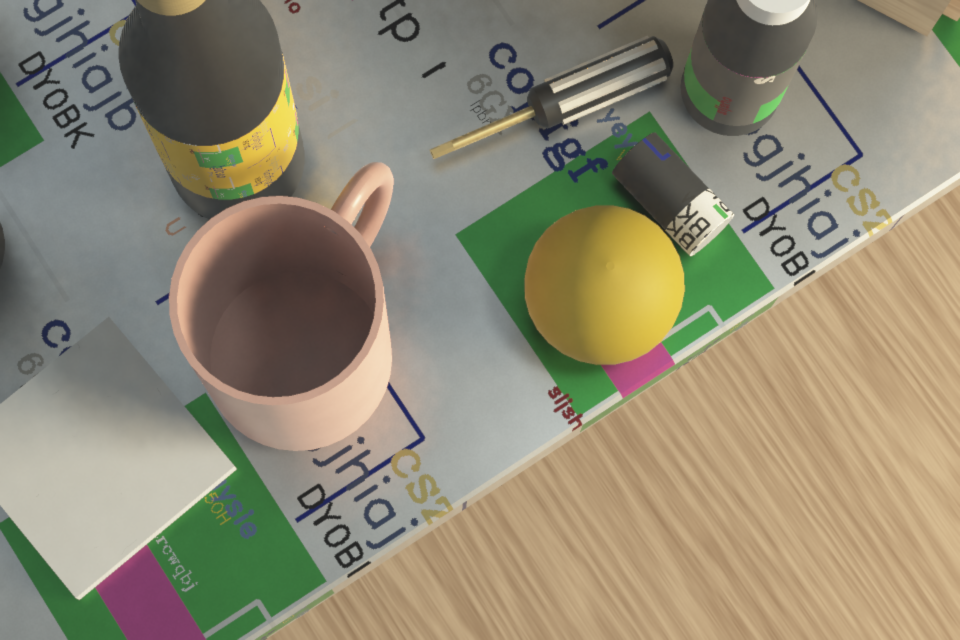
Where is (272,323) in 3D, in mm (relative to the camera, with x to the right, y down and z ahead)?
(-89, 2, 872)

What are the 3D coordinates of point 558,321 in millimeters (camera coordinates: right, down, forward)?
(32, 1, 826)

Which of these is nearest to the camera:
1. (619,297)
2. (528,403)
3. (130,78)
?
(130,78)

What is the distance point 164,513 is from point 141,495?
0.041 ft

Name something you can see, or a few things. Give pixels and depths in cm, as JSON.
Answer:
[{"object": "screwdriver", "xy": [583, 89], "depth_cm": 88.0}, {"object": "ball", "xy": [604, 285], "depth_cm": 81.4}]

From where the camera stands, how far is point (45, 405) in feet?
2.814

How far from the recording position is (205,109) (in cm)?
74.2

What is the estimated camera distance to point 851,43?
90.8 centimetres

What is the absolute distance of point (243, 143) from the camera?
782mm

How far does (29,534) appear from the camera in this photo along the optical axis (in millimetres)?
846

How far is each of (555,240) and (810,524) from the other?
993 millimetres

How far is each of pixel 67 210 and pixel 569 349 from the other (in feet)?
0.756

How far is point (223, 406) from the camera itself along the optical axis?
0.807 m

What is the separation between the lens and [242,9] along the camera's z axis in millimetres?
730

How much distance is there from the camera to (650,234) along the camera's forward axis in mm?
828

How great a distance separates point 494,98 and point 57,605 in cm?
28.9

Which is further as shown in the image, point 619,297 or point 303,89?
point 303,89

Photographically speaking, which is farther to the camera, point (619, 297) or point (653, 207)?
point (653, 207)
